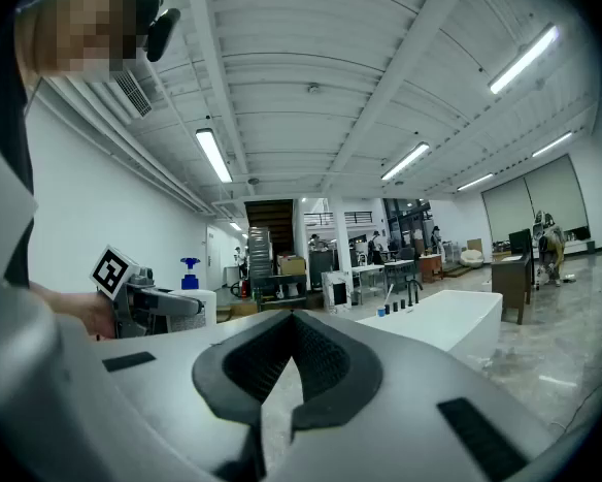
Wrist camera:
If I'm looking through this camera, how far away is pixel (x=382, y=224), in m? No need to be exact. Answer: 5.4m
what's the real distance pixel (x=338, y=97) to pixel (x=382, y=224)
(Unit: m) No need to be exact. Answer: 4.9m
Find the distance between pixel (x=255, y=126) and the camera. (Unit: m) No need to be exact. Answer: 1.7m
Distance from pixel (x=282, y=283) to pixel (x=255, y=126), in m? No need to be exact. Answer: 2.6m
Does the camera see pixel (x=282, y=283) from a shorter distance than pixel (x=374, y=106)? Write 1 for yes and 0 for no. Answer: 0
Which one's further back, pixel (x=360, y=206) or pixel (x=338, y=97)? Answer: pixel (x=360, y=206)
